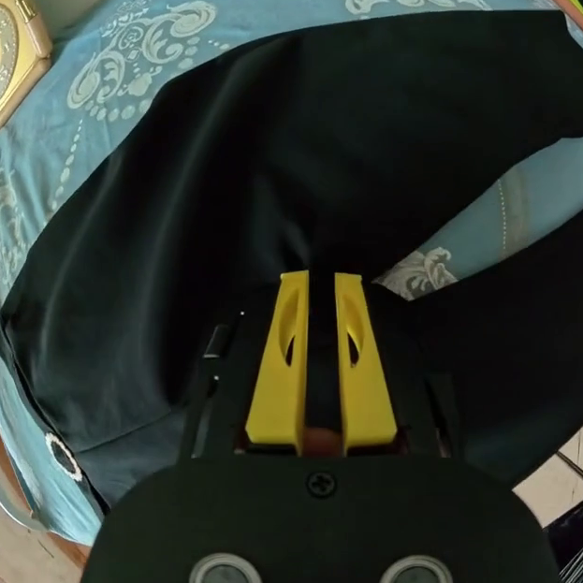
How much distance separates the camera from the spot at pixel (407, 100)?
20.9 cm

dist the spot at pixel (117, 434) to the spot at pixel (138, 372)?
8.8 cm

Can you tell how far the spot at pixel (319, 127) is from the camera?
22.0 cm

